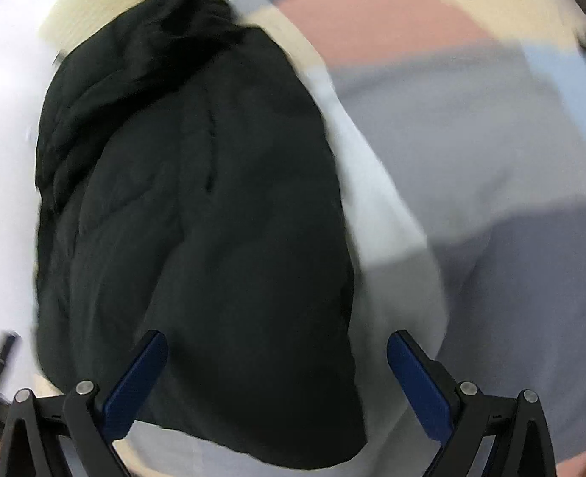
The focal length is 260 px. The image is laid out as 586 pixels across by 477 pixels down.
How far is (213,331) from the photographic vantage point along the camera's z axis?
10.3 centimetres

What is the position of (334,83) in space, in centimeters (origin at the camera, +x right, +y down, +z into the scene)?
(2.9, -10.5, 15.3)

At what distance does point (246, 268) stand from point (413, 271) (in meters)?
0.072

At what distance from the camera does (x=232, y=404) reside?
9.0cm

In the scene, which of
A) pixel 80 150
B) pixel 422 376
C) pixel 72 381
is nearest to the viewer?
pixel 422 376

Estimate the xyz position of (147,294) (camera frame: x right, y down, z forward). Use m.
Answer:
(-0.083, 0.031, 0.129)

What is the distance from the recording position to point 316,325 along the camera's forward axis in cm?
9.8

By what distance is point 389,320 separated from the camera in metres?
0.102

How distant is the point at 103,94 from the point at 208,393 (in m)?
0.307

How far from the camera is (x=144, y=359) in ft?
0.265

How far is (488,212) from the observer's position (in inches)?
3.87

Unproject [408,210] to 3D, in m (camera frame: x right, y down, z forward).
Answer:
(0.053, -0.013, 0.112)

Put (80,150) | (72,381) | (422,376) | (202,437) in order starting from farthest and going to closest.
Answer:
1. (80,150)
2. (72,381)
3. (202,437)
4. (422,376)

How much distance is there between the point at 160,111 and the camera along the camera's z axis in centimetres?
18.5

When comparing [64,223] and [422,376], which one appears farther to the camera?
[64,223]

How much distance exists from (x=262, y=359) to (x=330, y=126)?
0.128m

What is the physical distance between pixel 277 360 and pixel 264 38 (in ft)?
0.660

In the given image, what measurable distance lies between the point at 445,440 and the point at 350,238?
92 millimetres

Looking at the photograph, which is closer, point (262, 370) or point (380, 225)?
point (262, 370)

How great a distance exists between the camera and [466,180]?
10.6 cm

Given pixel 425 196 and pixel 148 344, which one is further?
pixel 425 196

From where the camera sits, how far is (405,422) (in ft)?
0.284

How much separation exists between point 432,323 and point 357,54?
0.596 ft
